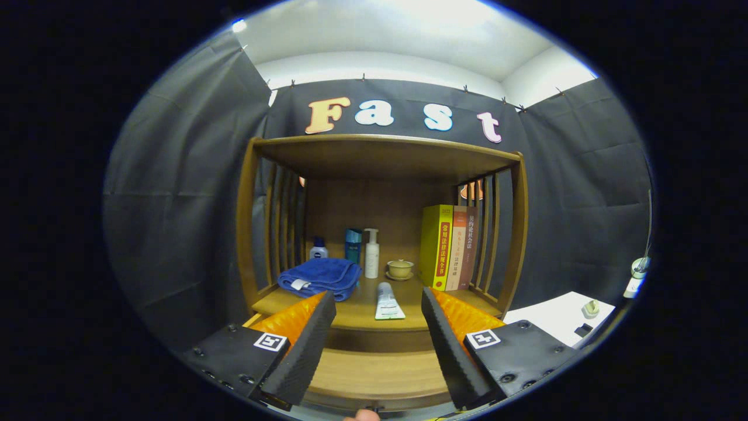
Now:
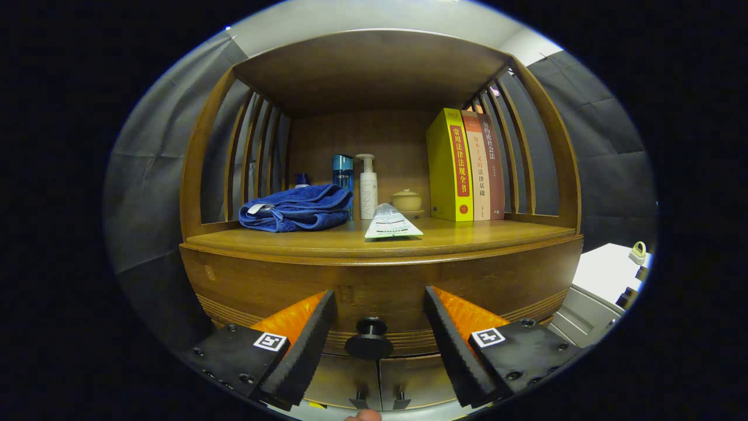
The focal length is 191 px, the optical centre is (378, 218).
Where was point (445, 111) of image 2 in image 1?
[440, 207]
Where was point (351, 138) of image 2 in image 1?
[360, 207]
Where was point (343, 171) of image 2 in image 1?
[354, 243]
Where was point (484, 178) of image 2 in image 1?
[458, 263]
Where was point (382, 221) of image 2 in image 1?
[384, 306]
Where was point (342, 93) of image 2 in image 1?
[357, 171]
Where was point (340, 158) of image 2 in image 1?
[351, 232]
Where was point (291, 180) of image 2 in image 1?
[308, 238]
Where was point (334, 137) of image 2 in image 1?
[345, 203]
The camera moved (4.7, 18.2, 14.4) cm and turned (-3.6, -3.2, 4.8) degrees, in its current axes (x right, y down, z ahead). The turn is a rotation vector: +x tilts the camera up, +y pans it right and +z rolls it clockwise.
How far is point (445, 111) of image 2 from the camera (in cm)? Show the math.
In image 1: (440, 207)
Lens distortion: too large to triangulate
Depth ≈ 32.4 cm
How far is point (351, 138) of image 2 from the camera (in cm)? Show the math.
In image 1: (360, 207)
Lens distortion: too large to triangulate
Depth ≈ 49.0 cm
